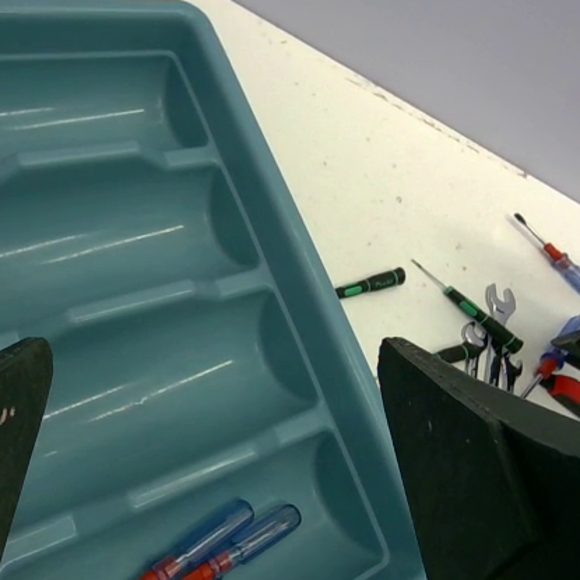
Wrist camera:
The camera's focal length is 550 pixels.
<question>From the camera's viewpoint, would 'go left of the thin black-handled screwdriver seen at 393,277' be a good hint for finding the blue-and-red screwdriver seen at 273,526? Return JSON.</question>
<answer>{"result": "yes"}</answer>
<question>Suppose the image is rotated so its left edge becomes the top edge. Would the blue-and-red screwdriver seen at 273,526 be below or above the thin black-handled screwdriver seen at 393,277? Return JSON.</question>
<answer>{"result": "above"}</answer>
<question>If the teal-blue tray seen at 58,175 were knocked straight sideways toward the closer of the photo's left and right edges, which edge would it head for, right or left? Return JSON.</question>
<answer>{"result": "left"}</answer>
